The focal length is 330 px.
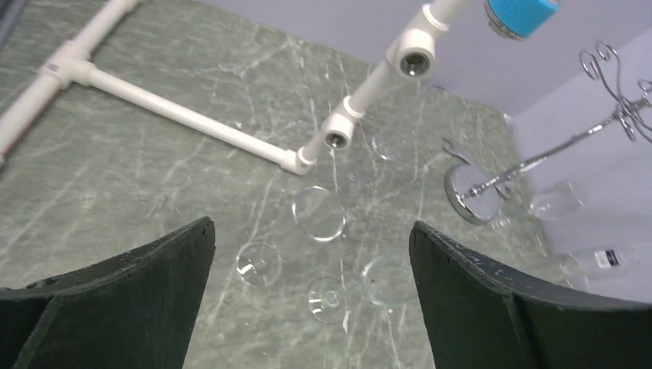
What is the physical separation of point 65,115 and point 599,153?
1073 mm

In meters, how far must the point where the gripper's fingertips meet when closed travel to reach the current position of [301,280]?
0.367

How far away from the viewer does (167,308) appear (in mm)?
104

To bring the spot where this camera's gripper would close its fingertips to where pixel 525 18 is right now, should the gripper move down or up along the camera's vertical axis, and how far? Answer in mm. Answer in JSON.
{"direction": "up", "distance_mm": 120}

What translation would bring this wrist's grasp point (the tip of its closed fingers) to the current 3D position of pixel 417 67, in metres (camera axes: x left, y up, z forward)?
(-0.097, 0.134, 0.175)

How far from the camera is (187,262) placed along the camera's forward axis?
118mm

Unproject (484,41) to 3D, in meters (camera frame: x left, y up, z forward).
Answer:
(-0.373, 0.342, 0.774)

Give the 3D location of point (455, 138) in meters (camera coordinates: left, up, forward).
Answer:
(-0.327, 0.120, 0.829)

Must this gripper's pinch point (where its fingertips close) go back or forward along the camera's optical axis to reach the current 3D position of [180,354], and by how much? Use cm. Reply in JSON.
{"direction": "back", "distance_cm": 3.6}

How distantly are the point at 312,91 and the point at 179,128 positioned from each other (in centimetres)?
28.0

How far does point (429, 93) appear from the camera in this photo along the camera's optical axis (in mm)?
858

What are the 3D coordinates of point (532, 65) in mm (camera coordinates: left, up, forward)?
(-532, 310, 842)

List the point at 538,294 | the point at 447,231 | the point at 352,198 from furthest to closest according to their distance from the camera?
the point at 447,231, the point at 352,198, the point at 538,294

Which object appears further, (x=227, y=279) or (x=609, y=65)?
(x=609, y=65)

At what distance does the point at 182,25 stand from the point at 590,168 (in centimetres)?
96.8

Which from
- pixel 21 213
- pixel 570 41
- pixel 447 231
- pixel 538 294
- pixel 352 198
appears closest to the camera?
pixel 538 294

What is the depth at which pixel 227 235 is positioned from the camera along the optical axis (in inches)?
18.70

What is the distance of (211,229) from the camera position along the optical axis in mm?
148

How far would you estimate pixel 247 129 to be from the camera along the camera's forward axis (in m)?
0.568

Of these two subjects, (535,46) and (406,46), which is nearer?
(406,46)

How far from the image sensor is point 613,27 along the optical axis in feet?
2.436

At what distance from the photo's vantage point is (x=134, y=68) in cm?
52.1

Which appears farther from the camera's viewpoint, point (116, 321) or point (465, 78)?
point (465, 78)

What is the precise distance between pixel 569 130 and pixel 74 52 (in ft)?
3.525

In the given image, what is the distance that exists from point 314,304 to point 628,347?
1.547 feet

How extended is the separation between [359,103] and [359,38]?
40.7cm

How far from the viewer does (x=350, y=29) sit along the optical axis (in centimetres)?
72.8
